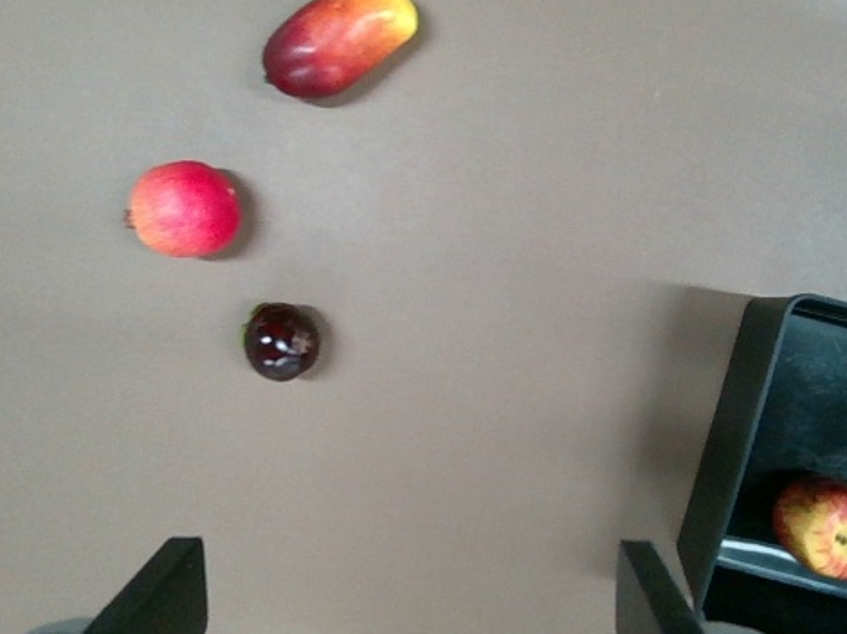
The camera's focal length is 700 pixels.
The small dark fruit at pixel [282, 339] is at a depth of 53.3 cm.
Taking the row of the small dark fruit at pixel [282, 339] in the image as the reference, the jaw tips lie below it.
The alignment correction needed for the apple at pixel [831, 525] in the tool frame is 28.0 cm right and 12.0 cm down.
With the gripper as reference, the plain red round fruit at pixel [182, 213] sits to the left.
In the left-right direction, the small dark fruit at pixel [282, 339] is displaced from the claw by 12.2 cm left.
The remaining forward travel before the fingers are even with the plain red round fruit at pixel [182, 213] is 36.0 cm.
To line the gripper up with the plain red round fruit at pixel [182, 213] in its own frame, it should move 19.1 cm left and 10.4 cm up.
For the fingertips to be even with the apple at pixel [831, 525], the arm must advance 32.5 cm.
